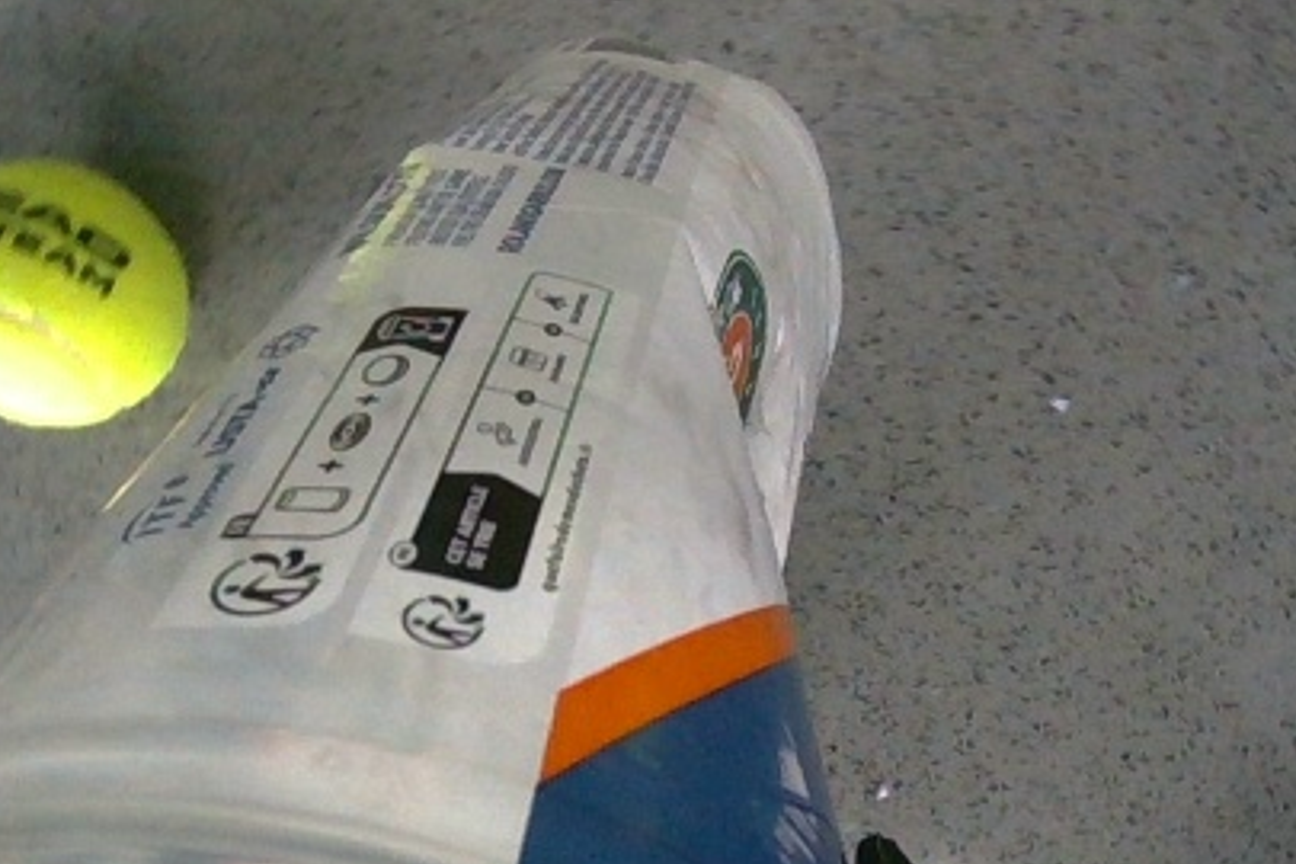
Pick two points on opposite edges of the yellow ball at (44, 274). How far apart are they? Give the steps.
True size ≈ 6.5 cm
Edge pixels: (44, 161), (44, 424)
Size in pixels = 424 - 161 = 263 px
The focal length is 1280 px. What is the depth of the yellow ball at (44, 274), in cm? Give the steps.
Distance = focal length * true size / size in pixels = 1280 * 6.5 / 263 = 31.6 cm
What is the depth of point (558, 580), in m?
0.081
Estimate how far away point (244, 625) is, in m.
0.074
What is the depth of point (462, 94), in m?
0.331
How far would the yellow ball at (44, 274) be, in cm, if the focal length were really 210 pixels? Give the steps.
Distance = focal length * true size / size in pixels = 210 * 6.5 / 263 = 5.2 cm
